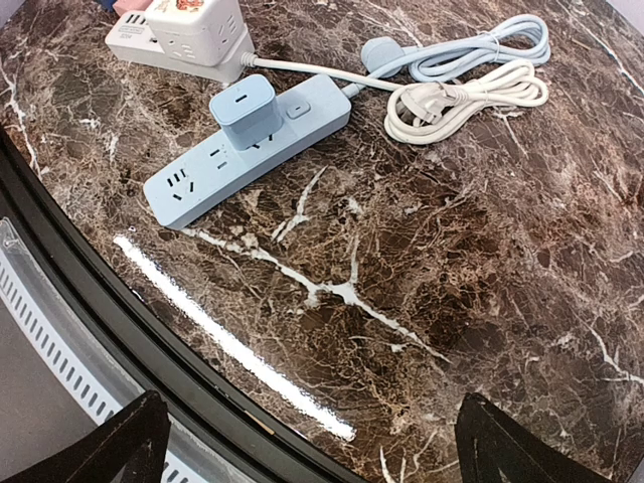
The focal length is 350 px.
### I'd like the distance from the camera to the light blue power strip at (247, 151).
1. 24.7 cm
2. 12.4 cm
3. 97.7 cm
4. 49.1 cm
1

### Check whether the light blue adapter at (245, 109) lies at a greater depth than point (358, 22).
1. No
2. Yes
1

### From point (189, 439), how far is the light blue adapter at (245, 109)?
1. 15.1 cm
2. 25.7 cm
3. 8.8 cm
2

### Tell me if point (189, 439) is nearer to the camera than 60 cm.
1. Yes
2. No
1

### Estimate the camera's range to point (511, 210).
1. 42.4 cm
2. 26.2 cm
2

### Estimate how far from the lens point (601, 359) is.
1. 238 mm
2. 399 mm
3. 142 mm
1

